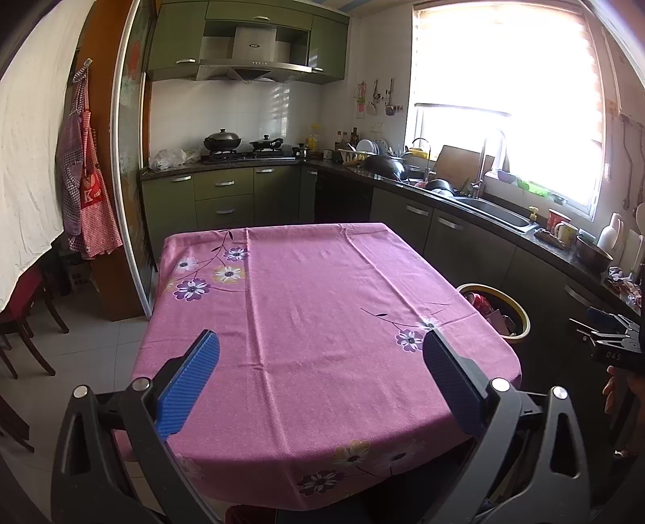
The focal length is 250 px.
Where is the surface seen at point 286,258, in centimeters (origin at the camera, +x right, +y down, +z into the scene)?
(-7.7, -1.1, 55.6)

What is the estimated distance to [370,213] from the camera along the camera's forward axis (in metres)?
1.353

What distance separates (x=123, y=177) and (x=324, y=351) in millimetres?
1439

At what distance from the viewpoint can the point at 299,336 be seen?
35.4cm

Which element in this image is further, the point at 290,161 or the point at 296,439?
the point at 290,161

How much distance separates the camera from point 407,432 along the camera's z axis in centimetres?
22.1

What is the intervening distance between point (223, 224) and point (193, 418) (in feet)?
5.957

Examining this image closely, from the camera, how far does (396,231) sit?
3.992 ft

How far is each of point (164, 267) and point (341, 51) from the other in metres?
2.450

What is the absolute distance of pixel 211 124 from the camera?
1.841 m

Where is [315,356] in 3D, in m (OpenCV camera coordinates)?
(-0.007, 0.126, 0.320)

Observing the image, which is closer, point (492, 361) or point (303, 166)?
point (492, 361)

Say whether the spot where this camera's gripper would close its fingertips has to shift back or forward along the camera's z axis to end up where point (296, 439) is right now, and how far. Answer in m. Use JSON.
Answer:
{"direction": "forward", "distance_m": 0.082}

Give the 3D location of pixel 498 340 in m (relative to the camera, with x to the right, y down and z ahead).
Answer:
(0.320, 0.138, 0.347)

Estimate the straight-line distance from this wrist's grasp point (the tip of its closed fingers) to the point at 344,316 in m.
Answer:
0.277

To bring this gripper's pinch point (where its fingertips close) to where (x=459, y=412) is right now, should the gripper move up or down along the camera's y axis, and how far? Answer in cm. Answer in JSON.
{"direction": "down", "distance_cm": 2.0}

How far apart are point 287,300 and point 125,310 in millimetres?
1390

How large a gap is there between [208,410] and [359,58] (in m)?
2.618

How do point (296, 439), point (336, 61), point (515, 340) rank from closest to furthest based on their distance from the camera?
1. point (296, 439)
2. point (515, 340)
3. point (336, 61)

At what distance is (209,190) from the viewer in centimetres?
167.3

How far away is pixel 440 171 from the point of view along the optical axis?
4.566ft

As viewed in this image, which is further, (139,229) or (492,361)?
(139,229)

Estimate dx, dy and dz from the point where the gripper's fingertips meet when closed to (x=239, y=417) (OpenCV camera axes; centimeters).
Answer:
(-8.9, 13.6, 9.7)

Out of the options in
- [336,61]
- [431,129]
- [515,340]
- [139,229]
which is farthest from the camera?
[336,61]

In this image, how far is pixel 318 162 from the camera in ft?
6.252

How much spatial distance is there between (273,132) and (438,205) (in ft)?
6.116

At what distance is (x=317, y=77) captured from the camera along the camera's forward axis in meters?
1.900
